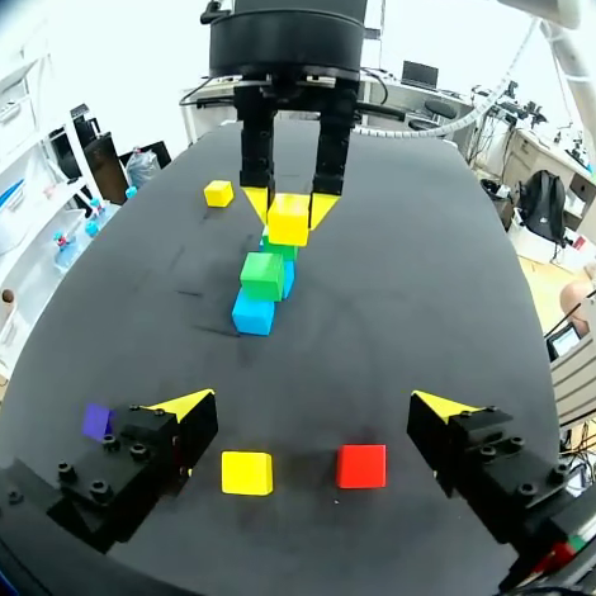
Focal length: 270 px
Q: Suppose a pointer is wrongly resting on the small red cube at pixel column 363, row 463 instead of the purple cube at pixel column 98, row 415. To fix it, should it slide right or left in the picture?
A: left
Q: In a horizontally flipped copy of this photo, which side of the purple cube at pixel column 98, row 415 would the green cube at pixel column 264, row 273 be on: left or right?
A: left
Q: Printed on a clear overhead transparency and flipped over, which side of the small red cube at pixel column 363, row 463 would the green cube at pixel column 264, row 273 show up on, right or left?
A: right
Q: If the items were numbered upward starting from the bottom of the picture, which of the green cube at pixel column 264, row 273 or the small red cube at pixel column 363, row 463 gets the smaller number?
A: the small red cube
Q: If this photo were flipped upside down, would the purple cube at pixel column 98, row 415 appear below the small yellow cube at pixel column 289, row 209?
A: no
